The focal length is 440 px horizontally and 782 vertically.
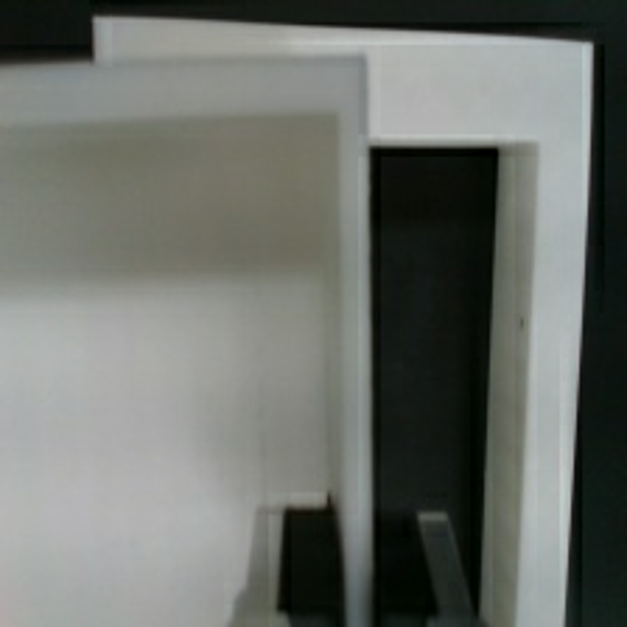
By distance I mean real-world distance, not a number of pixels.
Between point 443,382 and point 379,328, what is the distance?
32 millimetres

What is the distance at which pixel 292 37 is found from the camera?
0.477ft

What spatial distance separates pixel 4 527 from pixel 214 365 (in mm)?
74

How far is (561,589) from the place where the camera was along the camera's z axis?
0.571ft

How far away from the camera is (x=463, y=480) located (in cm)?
19.8

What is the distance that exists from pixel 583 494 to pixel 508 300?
69 mm

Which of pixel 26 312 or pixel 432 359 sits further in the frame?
pixel 432 359

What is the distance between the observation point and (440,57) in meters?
0.153

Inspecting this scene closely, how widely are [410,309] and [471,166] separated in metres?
0.042

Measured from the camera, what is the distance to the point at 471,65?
15.4cm

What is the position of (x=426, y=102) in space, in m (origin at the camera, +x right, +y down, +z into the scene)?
(0.038, -0.040, 0.153)

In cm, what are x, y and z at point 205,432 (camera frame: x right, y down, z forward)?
(-3.6, 2.2, 14.1)

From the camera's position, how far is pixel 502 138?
0.518 ft

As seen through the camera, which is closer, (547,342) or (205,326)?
(205,326)

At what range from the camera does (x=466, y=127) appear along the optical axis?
6.14 inches

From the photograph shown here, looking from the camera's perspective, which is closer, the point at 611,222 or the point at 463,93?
the point at 463,93

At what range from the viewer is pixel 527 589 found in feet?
0.570
